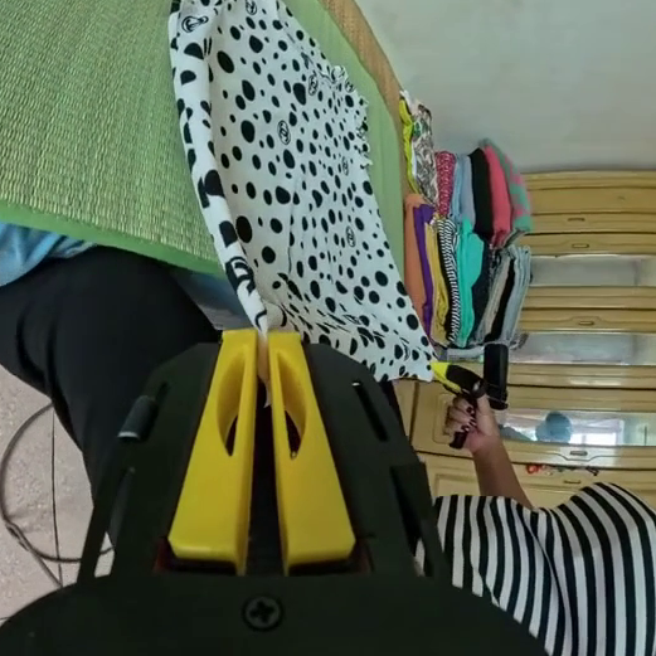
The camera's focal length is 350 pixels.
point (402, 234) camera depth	1184 mm
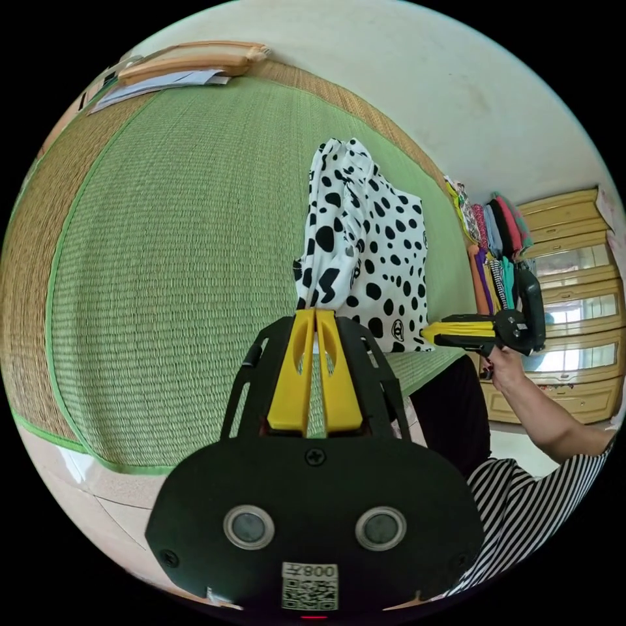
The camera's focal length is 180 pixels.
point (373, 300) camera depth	269 mm
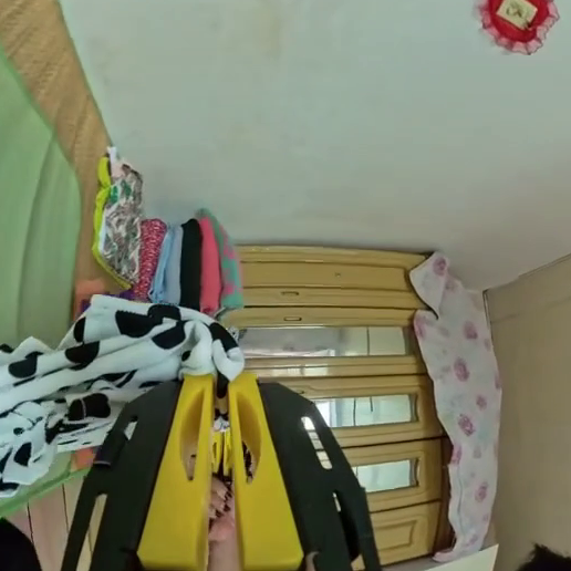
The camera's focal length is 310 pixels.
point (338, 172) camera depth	1409 mm
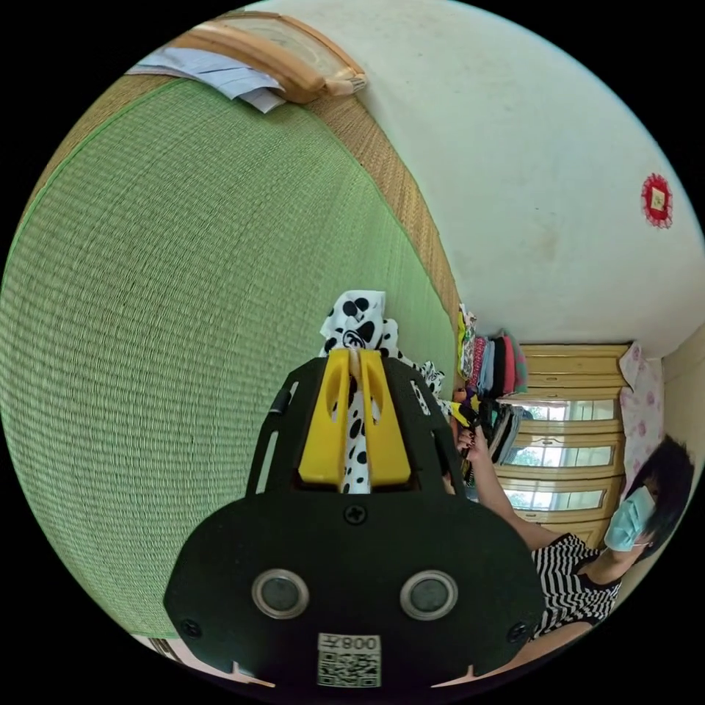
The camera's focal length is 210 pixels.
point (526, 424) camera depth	1449 mm
